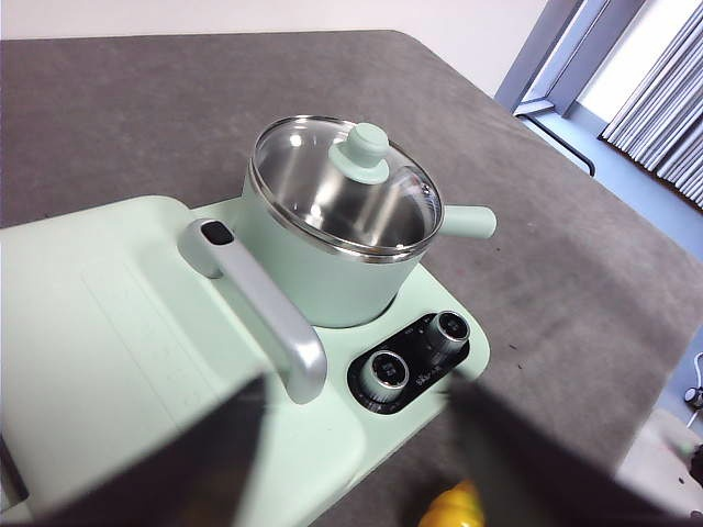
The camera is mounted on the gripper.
Q: is the point at (17, 294) more distant from the lens than the lid at (367, 153)
A: no
Q: If I'm looking through this camera, how far away is the point at (268, 135)?
A: approx. 39.1 cm
Q: Is the point at (240, 130) nearer the camera than the point at (288, 467), or is it the reverse?
A: the point at (288, 467)
Q: Please estimate how far the lid at (367, 153) lies from the point at (575, 318).
A: approx. 38.7 cm
Q: Which is closer to where the photo was taken from, the point at (508, 363) or the point at (575, 318)?
A: the point at (508, 363)
Q: Guess how far the point at (432, 258) is from the lens.
A: approx. 59.6 cm
